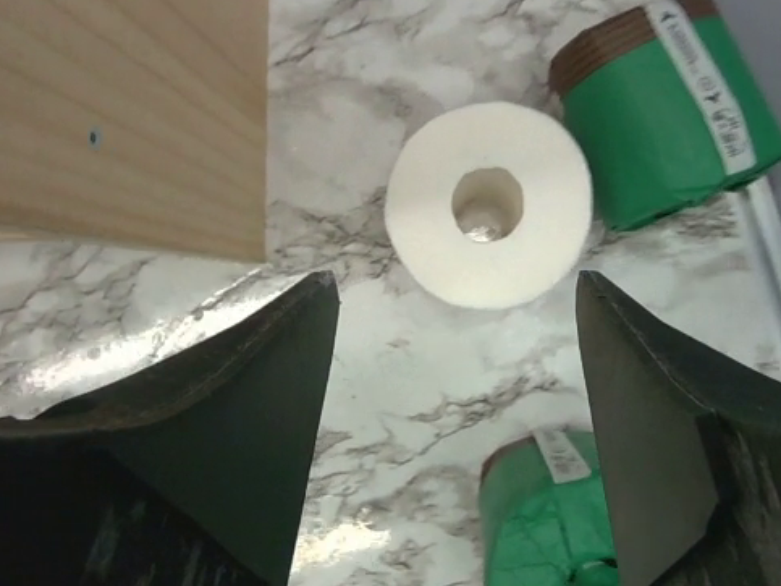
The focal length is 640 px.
Is the gripper located left or right of the dark green package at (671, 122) in the camera view?
Left.
In the photo, is the roll further right or further left than the dark green package?
Left.
